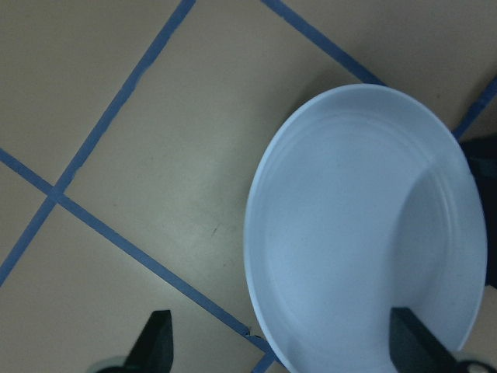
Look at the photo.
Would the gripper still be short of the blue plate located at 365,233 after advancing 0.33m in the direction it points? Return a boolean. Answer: false
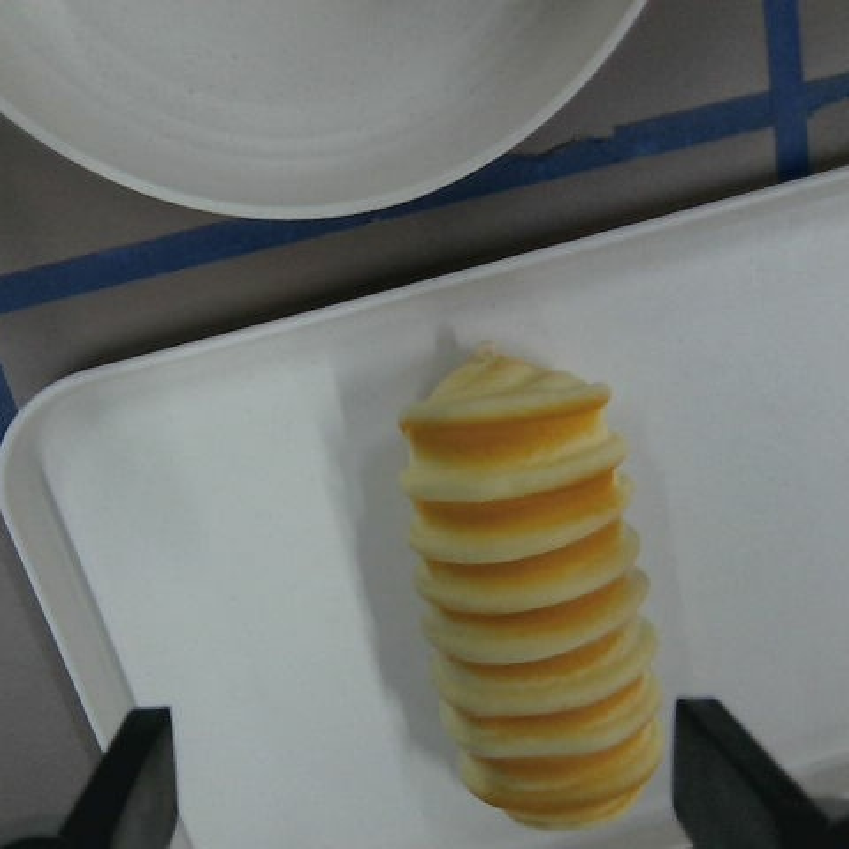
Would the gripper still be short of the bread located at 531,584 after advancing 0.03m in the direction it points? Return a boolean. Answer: true
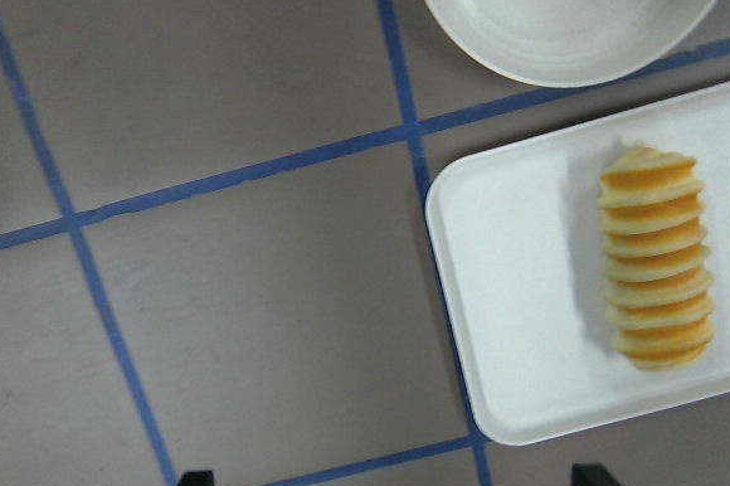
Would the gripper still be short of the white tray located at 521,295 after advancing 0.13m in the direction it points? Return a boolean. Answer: true
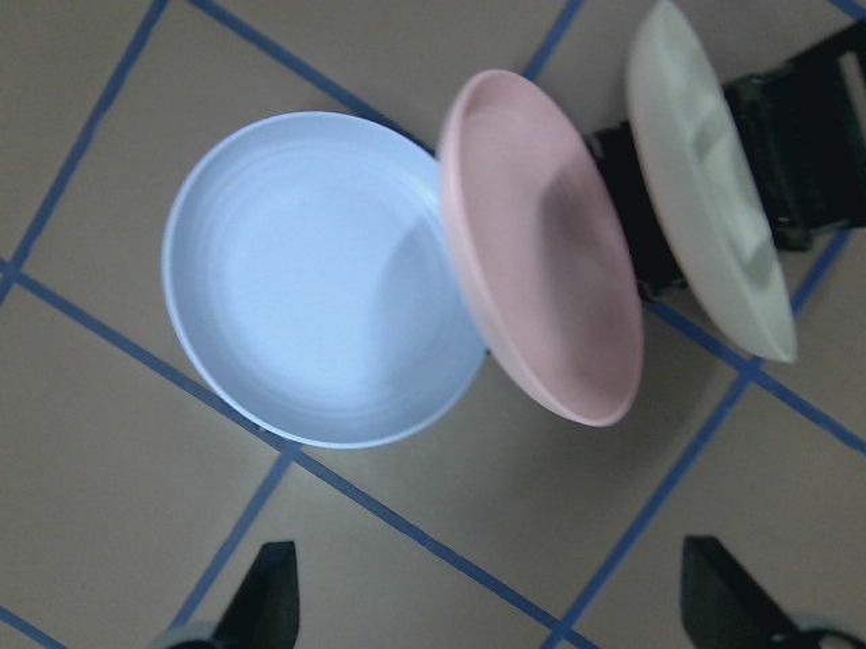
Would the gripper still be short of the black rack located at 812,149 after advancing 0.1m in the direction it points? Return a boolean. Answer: true
